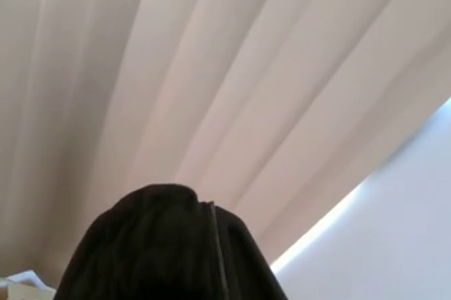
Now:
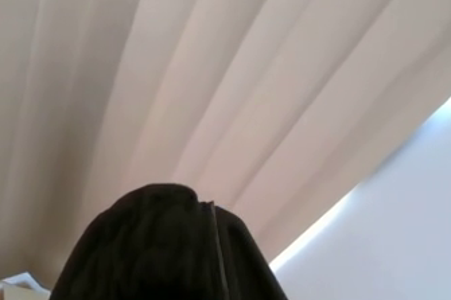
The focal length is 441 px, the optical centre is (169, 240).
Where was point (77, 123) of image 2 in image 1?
[80, 118]
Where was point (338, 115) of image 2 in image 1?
[344, 107]
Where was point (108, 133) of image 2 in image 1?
[111, 129]
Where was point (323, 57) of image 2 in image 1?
[330, 48]
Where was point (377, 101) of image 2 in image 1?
[384, 93]
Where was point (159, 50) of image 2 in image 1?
[163, 42]
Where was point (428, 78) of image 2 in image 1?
[436, 69]
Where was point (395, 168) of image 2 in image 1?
[402, 162]
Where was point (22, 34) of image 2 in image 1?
[24, 27]
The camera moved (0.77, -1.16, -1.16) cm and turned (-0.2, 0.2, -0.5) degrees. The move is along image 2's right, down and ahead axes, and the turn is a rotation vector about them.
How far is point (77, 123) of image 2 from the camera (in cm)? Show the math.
Match in image 1: (80, 118)
Lens distortion: small
With the camera's turn undone = (80, 118) rotated by (0.2, -0.2, 0.5) degrees = (79, 115)
Disparity in y = 115 - 123 = -8 px, too small to triangulate
Estimated depth: about 94.2 cm
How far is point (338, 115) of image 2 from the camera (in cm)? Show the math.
Match in image 1: (344, 107)
Lens distortion: small
With the camera's turn undone = (344, 107) rotated by (0.2, -0.2, 0.5) degrees = (344, 107)
Disparity in y = 107 - 115 = -8 px, too small to triangulate
Estimated depth: about 89.3 cm
